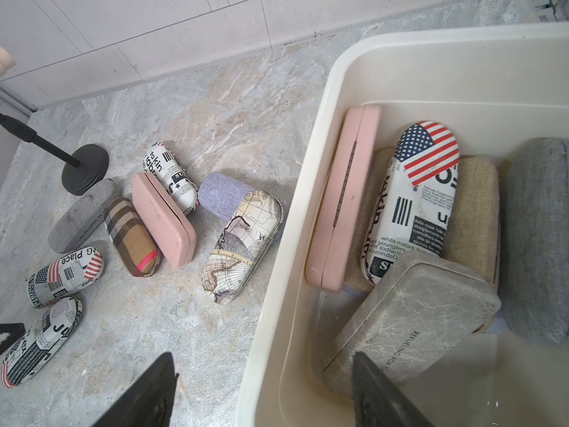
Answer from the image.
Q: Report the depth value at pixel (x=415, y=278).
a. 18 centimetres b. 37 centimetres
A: a
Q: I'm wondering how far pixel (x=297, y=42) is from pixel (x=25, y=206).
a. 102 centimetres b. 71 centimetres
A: b
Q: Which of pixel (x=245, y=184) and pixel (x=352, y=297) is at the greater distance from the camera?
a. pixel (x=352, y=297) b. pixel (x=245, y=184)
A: b
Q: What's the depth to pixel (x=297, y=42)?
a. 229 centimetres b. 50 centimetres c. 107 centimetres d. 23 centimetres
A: b
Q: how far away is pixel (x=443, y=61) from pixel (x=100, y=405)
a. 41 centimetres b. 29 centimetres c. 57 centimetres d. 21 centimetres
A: c
